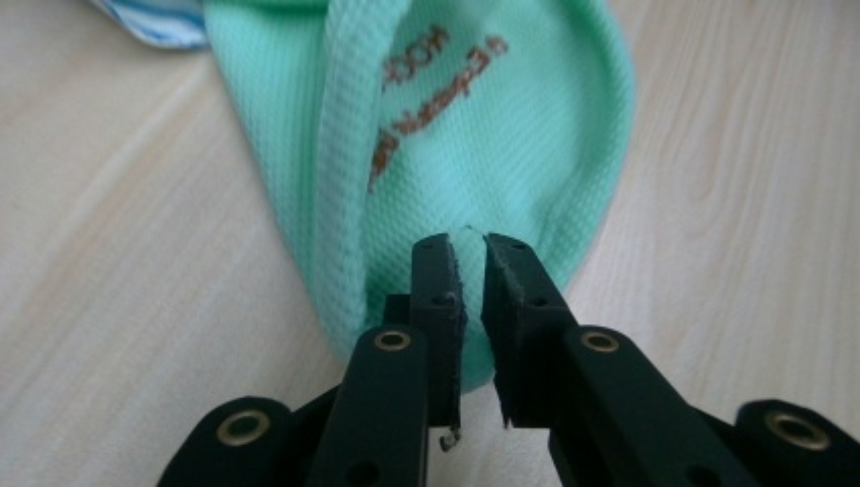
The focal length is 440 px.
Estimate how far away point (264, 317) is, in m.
0.111
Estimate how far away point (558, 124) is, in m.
0.144
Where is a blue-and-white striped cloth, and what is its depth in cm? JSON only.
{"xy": [163, 21], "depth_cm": 12.9}
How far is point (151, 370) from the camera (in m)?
0.103
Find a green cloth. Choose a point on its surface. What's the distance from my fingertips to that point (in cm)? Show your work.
Where the fingertips would meet: at (467, 273), depth ≈ 11.4 cm
Green cloth: at (437, 112), depth ≈ 12.6 cm
Forward = object depth − fingertip depth = 12.6 − 11.4 = 1.2 cm
Right of the fingertips ≈ -0.8 cm
Down from the fingertips ≈ -4.5 cm
Total distance = √(forward² + right² + down²) = √(1.2² + (-0.8)² + (-4.5)²) = 4.7 cm
